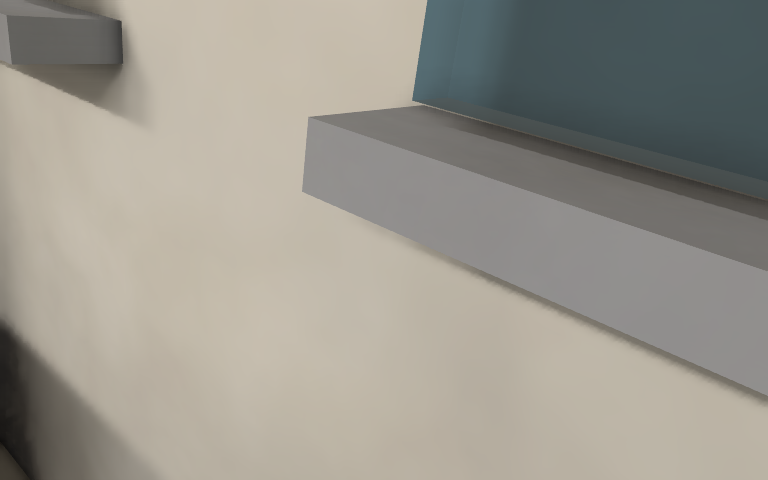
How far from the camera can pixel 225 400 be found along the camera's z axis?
0.91 metres

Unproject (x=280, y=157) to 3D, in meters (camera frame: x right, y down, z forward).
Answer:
(-0.123, -0.098, 0.702)

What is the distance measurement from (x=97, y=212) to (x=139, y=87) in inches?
11.36

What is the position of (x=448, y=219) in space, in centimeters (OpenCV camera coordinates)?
(4.2, -1.3, 38.7)

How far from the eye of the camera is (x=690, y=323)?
0.31m

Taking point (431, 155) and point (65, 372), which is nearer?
point (431, 155)

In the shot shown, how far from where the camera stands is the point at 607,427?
51.5 cm

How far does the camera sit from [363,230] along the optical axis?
644 millimetres

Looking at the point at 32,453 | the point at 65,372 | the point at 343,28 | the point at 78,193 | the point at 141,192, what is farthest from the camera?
the point at 32,453

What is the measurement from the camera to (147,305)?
1.00 m

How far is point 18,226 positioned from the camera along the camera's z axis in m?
1.29

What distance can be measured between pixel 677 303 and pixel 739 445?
22.0 centimetres

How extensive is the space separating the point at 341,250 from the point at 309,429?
273mm

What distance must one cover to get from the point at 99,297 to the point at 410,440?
0.73m

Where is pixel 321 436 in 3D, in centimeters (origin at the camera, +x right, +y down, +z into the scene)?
(-8.2, 25.8, 77.8)

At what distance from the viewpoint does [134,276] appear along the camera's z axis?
1006mm

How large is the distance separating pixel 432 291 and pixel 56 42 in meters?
0.61

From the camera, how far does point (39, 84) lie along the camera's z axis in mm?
1066

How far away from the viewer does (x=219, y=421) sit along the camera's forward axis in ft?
3.07

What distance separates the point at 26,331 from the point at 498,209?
1.43 meters

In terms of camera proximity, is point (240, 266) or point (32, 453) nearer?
point (240, 266)

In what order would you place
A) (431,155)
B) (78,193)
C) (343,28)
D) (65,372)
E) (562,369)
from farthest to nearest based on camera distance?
(65,372) > (78,193) > (343,28) > (562,369) > (431,155)

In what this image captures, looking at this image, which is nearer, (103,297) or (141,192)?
(141,192)
